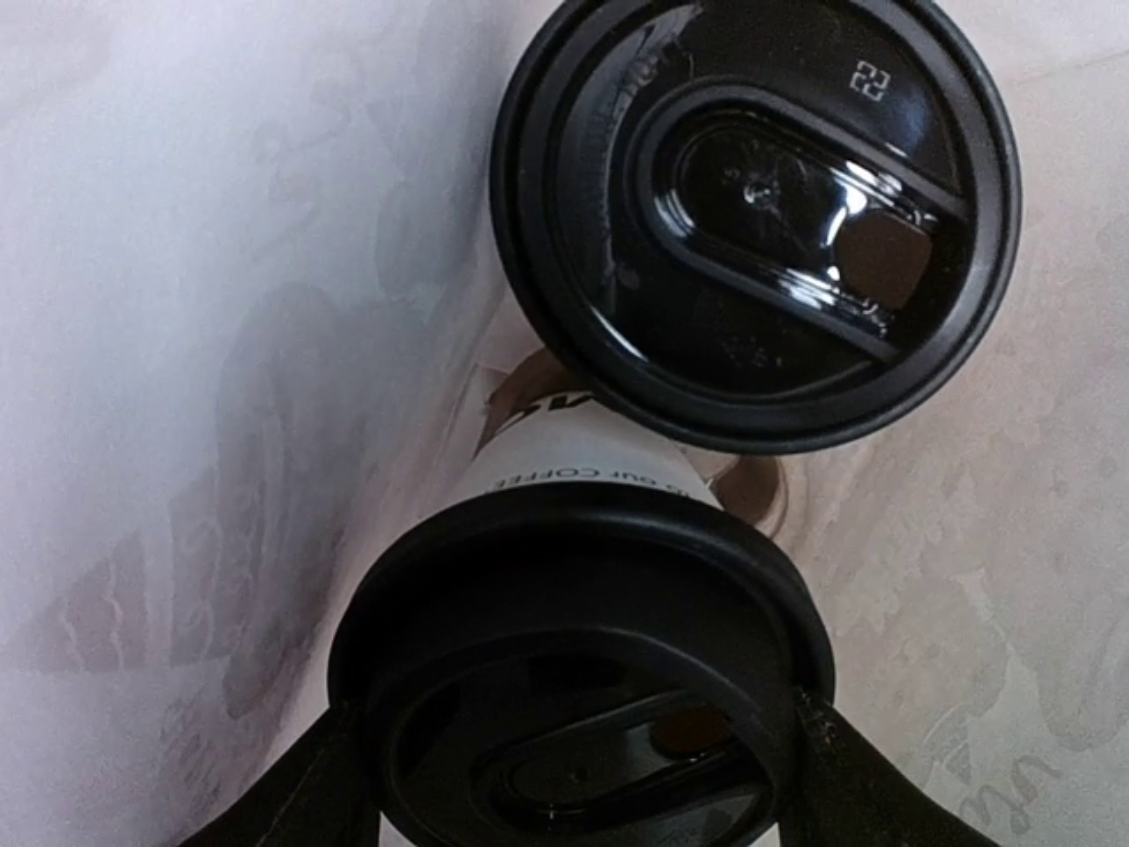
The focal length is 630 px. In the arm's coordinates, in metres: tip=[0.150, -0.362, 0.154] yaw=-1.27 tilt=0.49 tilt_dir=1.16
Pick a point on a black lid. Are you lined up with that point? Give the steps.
Black lid: pixel (577, 657)
Where the gripper would land: (573, 733)
Gap right in the picture ≈ 0.008 m
Gap up in the picture ≈ 0.026 m
Picture right, in the arm's axes = (cos(yaw), sin(yaw)) = (cos(-1.27), sin(-1.27)) = (0.296, -0.955)
Picture up, in the arm's axes = (-sin(yaw), cos(yaw)) = (0.955, 0.296)
Move = gap right × picture right + gap up × picture up = 0.008 × (0.296, -0.955) + 0.026 × (0.955, 0.296) = (0.027, 0.000) m
Target = tip + move = (0.150, -0.362) + (0.027, 0.000) = (0.177, -0.362) m
Length of the move = √(0.027² + 0.000²) = 0.027 m
Lined up (within 0.02 m)? 0.027 ≥ 0.02, so no
